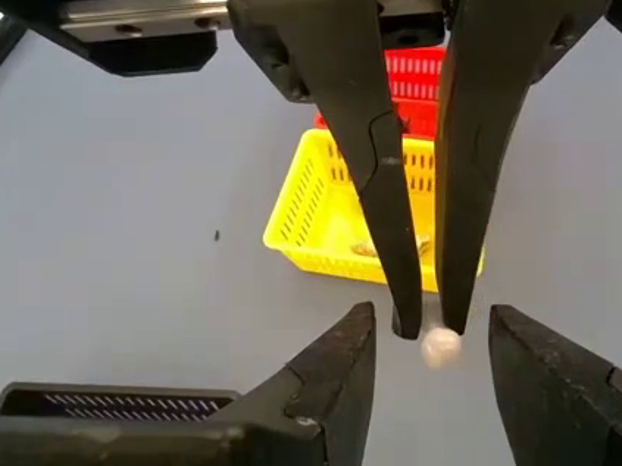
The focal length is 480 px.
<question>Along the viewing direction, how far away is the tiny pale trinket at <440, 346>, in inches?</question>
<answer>4.1 in.</answer>
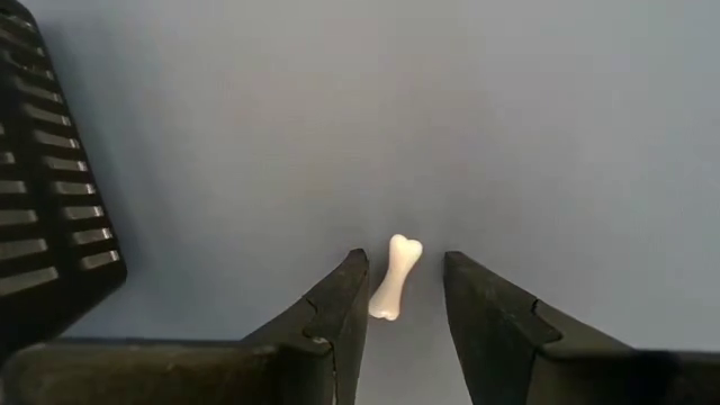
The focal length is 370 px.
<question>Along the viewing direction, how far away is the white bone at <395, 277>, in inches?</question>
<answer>4.2 in.</answer>
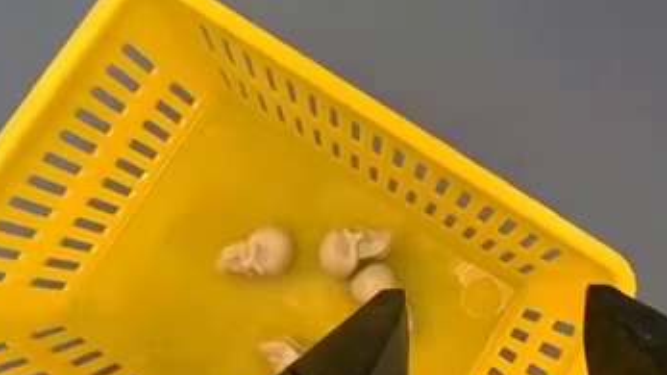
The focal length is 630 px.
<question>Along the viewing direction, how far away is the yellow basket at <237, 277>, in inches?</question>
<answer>8.3 in.</answer>
